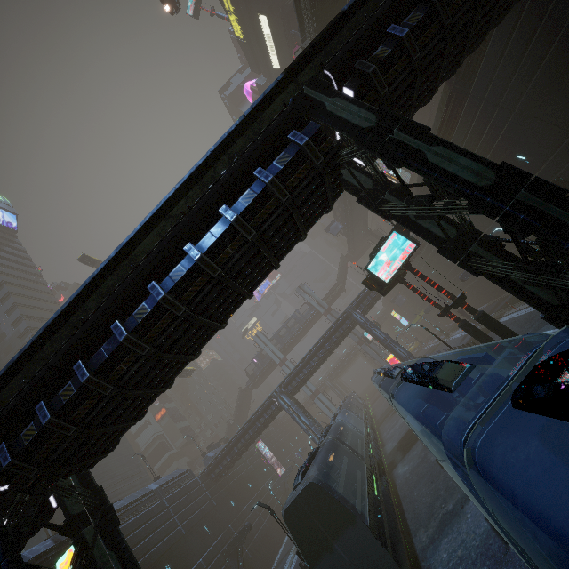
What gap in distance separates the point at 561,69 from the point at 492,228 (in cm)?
1382

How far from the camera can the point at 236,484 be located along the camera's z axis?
37219 millimetres

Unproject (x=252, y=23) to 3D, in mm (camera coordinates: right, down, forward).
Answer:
(-4972, -39984, 43594)

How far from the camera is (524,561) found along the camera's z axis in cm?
888

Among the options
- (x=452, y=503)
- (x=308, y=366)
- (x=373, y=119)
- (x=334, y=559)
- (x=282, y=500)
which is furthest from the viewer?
(x=282, y=500)

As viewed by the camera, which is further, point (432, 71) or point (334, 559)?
point (334, 559)

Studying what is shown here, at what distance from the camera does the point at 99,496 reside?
8.77 metres

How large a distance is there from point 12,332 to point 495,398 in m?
62.2

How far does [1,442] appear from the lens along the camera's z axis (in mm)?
7152

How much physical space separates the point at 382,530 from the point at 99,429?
1185 centimetres

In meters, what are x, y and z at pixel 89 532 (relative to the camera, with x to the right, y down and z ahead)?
(-5.92, 7.53, 8.62)

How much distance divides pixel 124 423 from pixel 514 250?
1252 inches

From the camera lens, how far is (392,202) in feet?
29.7

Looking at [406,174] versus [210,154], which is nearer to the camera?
[210,154]

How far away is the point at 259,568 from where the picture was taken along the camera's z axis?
2916 centimetres

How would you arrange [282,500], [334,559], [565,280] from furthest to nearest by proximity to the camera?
[282,500]
[334,559]
[565,280]

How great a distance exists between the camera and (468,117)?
19.0 m

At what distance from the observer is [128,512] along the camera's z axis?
79.7ft

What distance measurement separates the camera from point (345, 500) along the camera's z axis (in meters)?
17.1

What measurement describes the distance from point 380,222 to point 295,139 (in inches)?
2912

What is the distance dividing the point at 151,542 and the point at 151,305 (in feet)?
88.8

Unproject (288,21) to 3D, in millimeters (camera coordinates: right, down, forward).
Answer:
(532, -34917, 37812)
